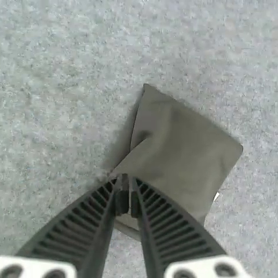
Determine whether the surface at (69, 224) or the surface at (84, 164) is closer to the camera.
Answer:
the surface at (69, 224)
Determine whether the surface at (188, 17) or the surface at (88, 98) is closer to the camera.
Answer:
the surface at (88, 98)
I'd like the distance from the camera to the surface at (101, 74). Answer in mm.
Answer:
326 millimetres
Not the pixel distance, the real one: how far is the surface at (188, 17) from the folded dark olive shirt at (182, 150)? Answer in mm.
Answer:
193 millimetres
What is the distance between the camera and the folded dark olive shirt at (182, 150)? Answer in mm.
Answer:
335 millimetres
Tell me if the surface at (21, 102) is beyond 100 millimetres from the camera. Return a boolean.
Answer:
true
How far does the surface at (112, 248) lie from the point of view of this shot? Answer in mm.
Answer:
321 millimetres
